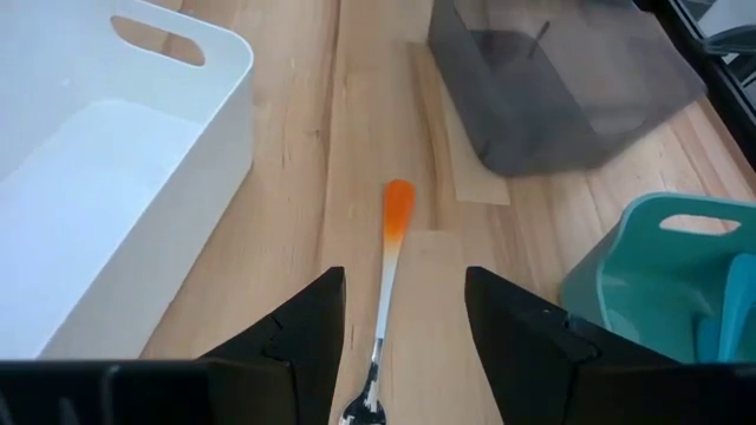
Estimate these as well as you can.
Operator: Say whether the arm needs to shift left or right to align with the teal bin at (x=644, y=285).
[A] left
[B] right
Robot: B
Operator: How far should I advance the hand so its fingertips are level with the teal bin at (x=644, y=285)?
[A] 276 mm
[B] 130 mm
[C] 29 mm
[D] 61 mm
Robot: B
